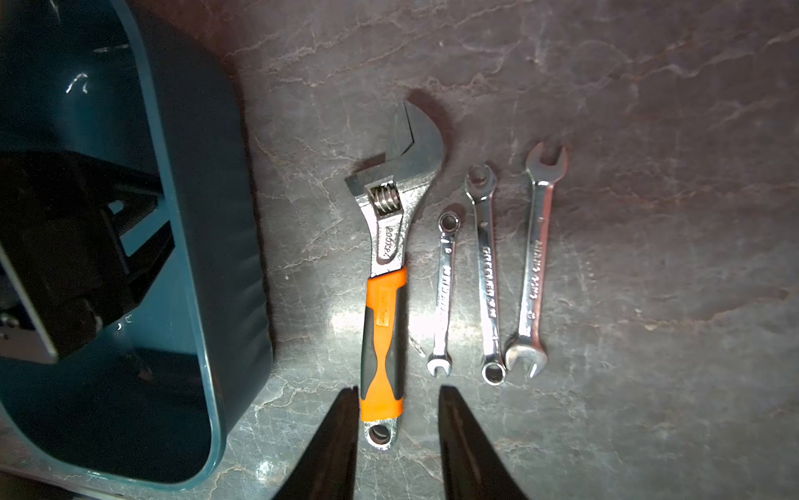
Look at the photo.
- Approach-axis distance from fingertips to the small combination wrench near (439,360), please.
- 6.7 centimeters more.
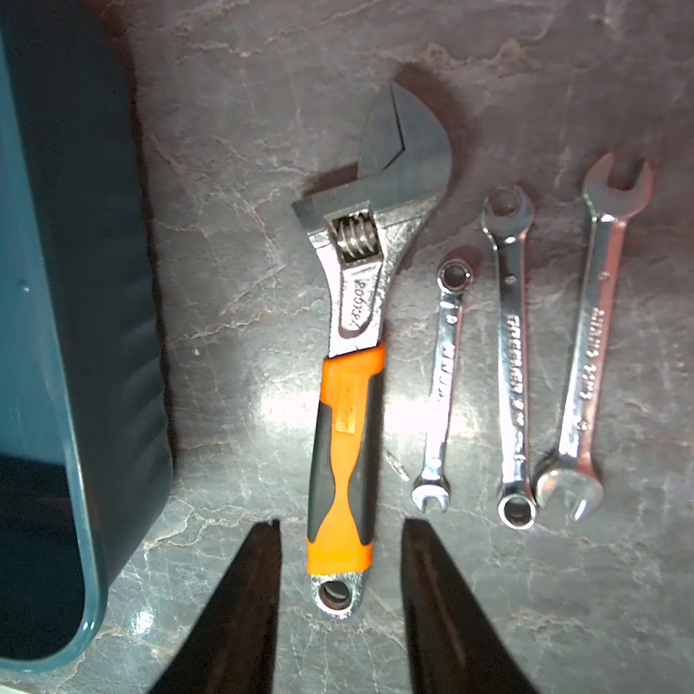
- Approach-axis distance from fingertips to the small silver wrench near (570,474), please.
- 5.6 centimeters more.
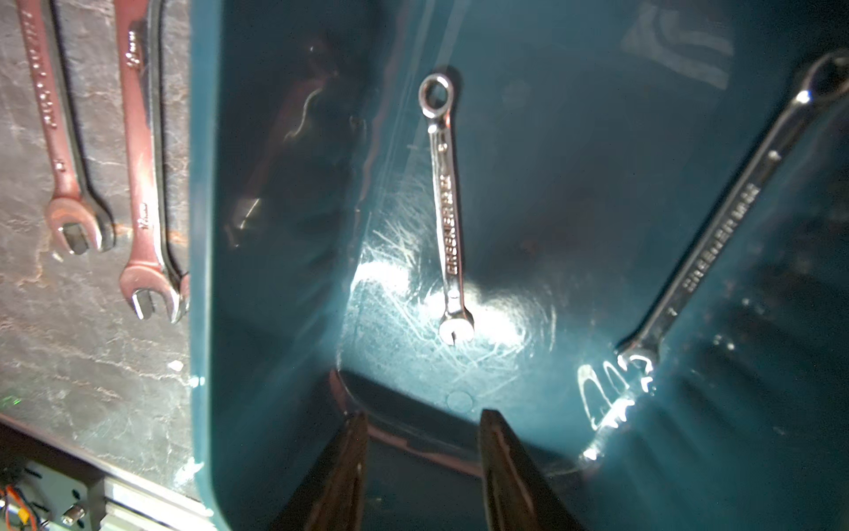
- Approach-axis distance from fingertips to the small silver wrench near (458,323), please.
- 4.4 centimeters more.
